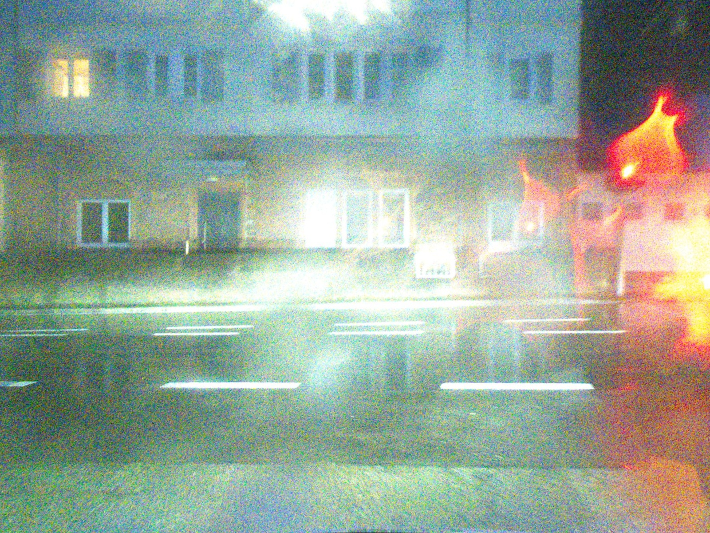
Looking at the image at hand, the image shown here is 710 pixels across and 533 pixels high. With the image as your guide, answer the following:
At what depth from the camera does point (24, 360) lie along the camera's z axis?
20.0m

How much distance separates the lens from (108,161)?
19844 mm

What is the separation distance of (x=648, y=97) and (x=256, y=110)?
18.2m

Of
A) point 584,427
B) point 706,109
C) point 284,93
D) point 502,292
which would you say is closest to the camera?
point 584,427

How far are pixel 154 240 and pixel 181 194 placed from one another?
140cm

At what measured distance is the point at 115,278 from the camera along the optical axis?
16977 millimetres

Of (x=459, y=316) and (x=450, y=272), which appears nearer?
(x=459, y=316)

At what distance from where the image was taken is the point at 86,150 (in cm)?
1987

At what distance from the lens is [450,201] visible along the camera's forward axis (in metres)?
19.3

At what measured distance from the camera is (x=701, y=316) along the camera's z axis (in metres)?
6.49

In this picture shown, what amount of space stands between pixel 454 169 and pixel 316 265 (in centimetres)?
501

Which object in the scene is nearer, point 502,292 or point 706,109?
point 502,292

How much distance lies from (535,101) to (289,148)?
6.76 m

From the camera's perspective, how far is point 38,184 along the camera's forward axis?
19.9 metres

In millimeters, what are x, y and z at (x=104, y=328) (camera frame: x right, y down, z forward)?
(-5889, 1400, 17008)

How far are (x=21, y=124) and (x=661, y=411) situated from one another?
1864 centimetres

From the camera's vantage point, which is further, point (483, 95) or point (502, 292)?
point (483, 95)

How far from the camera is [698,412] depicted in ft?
19.9

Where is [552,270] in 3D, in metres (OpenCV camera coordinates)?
(4.61, 0.09, 16.60)

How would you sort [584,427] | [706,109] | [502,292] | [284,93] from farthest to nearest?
1. [706,109]
2. [284,93]
3. [502,292]
4. [584,427]

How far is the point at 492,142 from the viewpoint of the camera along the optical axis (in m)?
19.4

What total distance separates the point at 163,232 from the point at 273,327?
199 inches

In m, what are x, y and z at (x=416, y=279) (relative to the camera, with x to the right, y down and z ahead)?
(1.44, 0.28, 16.72)
